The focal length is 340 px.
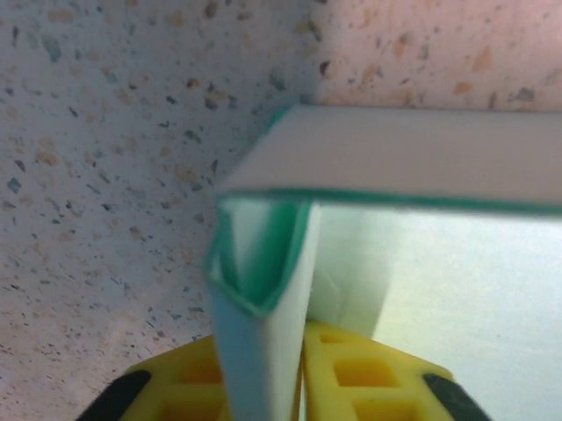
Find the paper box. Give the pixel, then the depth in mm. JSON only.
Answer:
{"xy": [421, 158], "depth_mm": 47}

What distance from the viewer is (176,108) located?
0.07 meters

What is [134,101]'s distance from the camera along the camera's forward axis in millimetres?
66

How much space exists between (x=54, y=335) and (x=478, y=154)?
0.470ft

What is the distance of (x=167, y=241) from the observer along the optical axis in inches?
3.34

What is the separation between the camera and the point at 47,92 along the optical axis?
0.07 metres

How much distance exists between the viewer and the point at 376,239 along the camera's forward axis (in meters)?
0.08

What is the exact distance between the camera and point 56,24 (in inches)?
2.38

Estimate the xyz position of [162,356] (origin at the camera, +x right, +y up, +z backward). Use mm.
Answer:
(-24, -30, -69)

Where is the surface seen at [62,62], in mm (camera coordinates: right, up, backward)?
(-41, 28, -64)

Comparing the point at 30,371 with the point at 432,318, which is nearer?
the point at 432,318

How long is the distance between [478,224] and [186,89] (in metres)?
0.07

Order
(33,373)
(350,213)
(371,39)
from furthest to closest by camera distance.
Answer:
1. (33,373)
2. (350,213)
3. (371,39)

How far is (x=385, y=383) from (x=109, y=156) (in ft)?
0.24

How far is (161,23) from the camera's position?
57 mm

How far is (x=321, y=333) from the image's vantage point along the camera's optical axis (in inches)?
3.11

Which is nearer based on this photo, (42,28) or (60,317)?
(42,28)
